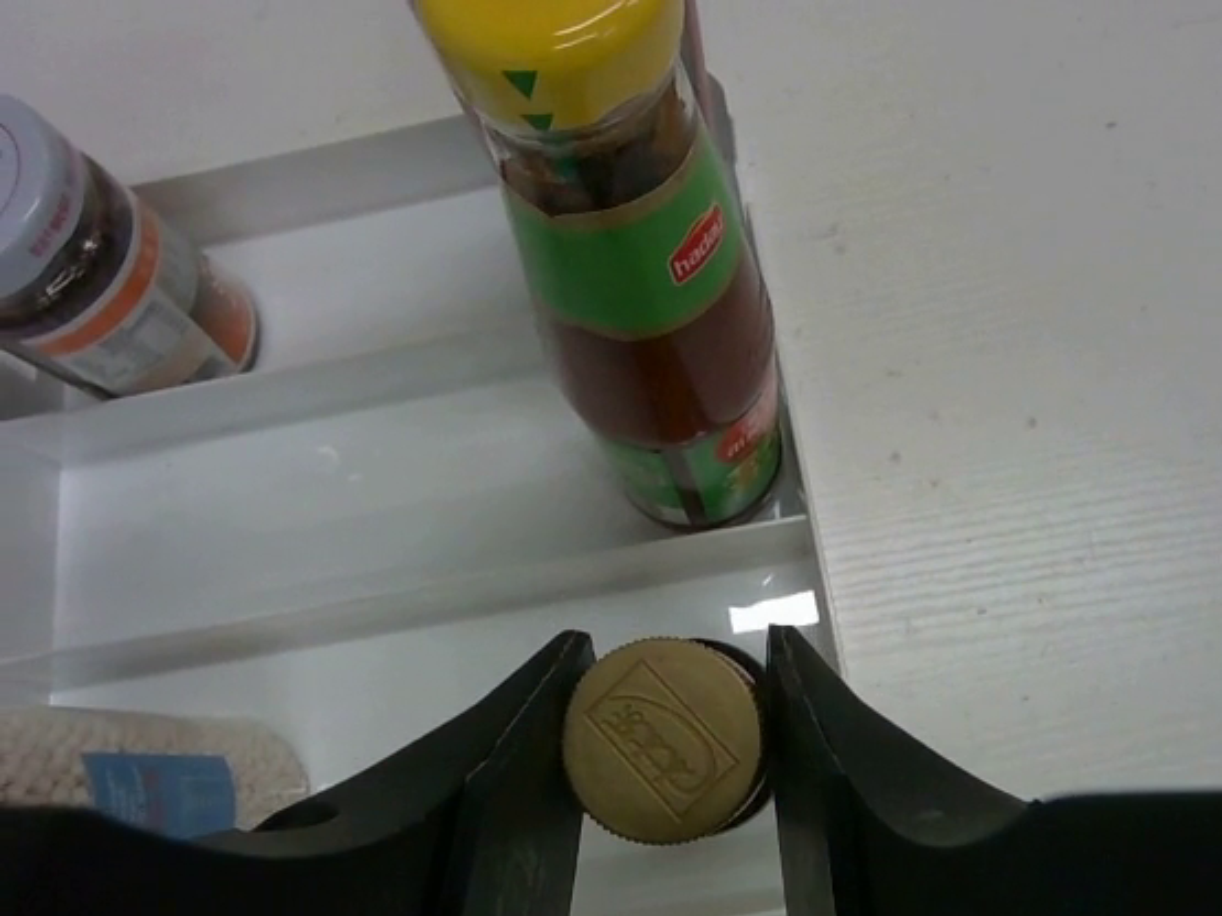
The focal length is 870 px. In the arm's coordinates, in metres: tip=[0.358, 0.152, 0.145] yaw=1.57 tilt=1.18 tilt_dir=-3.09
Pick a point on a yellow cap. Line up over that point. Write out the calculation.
Yellow cap: pixel (540, 64)
Where the gripper would land: (679, 648)
Error right in the picture: about -0.005 m
Error up in the picture: about 0.060 m
Picture right, in the arm's axes = (cos(yaw), sin(yaw)) = (cos(1.57), sin(1.57)) = (0.001, 1.000)
Picture up, in the arm's axes = (-sin(yaw), cos(yaw)) = (-1.000, 0.001)
Move = error right * picture right + error up * picture up = -0.005 * (0.001, 1.000) + 0.060 * (-1.000, 0.001) = (-0.060, -0.005) m
New position = tip + move = (0.358, 0.152) + (-0.060, -0.005) = (0.298, 0.147) m
Length of the move = sqrt((-0.060)^2 + (-0.005)^2) = 0.060 m
Lined up before the move (within 0.02 m)? 0.060 >= 0.02, so no
